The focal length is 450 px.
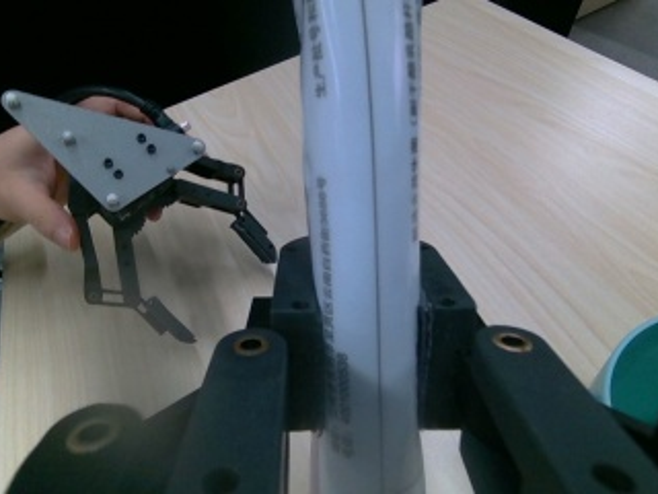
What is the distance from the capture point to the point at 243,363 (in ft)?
0.220

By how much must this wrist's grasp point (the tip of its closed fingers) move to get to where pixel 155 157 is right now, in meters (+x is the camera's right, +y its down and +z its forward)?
(-0.099, -0.055, 0.125)

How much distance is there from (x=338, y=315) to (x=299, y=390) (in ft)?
0.053

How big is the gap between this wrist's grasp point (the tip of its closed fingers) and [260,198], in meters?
0.297

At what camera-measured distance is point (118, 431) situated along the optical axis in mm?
57

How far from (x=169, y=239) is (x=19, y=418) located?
0.167 m

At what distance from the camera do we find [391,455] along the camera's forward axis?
8.3 centimetres

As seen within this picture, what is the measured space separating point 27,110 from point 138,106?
0.221 feet

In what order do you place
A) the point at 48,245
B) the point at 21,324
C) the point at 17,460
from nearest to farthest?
the point at 17,460 → the point at 21,324 → the point at 48,245

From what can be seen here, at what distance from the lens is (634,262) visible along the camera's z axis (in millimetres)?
303

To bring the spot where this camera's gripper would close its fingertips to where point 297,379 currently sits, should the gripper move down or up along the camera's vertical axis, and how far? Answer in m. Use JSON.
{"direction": "down", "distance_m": 0.018}

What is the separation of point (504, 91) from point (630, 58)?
143.2cm

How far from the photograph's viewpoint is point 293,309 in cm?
7.9

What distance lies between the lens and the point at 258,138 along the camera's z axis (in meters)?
0.454

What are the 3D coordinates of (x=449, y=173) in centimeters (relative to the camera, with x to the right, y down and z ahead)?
(10.2, -6.2, 38.2)

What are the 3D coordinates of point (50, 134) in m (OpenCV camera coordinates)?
(-0.137, -0.055, 0.214)

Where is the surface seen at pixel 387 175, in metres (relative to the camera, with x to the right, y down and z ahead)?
(0.009, -0.011, 0.071)

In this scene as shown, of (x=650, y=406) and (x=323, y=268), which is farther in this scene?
(x=650, y=406)

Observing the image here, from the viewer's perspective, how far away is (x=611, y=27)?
1631 mm

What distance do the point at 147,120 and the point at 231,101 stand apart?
25.5cm

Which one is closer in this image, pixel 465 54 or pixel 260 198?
pixel 260 198

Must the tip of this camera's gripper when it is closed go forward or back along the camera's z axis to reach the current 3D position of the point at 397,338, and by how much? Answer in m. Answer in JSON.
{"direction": "back", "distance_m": 0.035}

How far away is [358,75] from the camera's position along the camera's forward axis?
0.067 meters

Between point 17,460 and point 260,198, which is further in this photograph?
point 260,198

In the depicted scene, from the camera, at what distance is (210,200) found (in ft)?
0.977

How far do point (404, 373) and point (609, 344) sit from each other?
24.7 cm

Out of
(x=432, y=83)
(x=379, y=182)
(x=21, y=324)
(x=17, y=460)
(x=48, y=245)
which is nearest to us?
(x=379, y=182)
